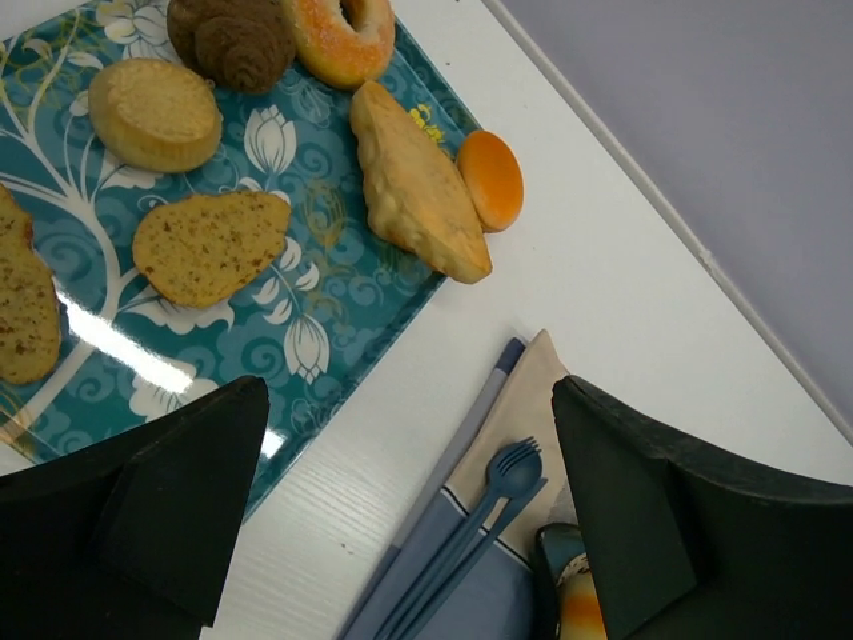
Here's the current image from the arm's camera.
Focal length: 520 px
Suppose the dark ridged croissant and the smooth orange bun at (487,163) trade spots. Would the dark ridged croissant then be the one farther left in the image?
no
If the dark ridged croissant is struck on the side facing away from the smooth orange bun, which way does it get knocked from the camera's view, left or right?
right
